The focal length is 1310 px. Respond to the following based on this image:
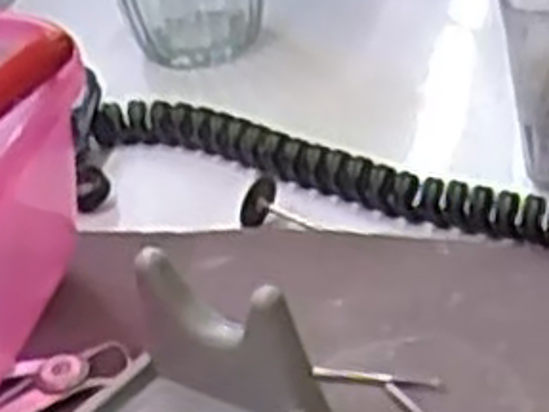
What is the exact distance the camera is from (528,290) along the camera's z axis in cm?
35.0

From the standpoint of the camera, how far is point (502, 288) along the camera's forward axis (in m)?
0.351

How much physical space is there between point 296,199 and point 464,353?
0.327 feet

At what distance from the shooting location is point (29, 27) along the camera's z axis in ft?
1.216

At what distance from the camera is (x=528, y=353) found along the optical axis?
1.074 feet

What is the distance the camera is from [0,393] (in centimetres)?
34.1

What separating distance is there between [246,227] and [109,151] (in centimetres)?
8.0

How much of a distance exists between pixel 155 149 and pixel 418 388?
6.47 inches

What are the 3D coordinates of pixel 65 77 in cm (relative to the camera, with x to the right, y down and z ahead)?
(-5.2, -3.2, 33.9)

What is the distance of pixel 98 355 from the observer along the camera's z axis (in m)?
0.348

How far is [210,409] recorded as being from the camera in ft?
1.055

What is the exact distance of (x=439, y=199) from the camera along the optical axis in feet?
1.264

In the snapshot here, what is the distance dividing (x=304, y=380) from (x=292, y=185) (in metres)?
0.122

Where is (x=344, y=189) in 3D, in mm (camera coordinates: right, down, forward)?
(21, -5, 403)

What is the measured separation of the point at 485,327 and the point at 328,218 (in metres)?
0.083

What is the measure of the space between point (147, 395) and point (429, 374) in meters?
0.070

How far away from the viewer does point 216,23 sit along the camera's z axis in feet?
1.664

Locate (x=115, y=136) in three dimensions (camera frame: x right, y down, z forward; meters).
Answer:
(-0.053, -0.023, 0.454)
